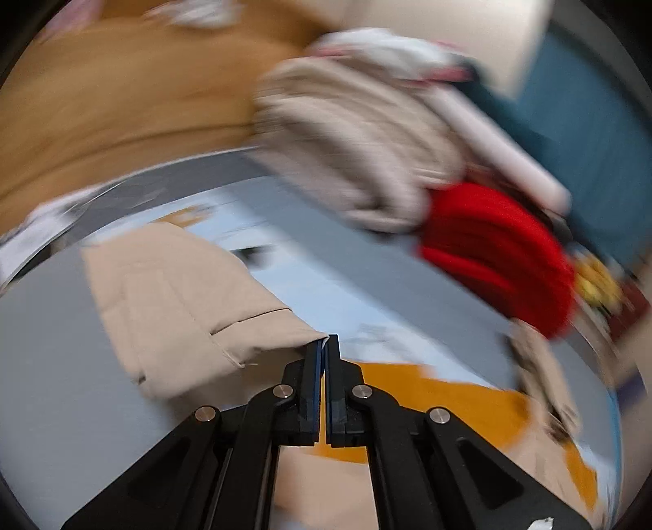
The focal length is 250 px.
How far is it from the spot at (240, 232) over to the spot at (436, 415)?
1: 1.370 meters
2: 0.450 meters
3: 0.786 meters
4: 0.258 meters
2
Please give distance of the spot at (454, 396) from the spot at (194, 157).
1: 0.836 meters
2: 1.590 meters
1
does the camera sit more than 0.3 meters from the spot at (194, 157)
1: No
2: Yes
2
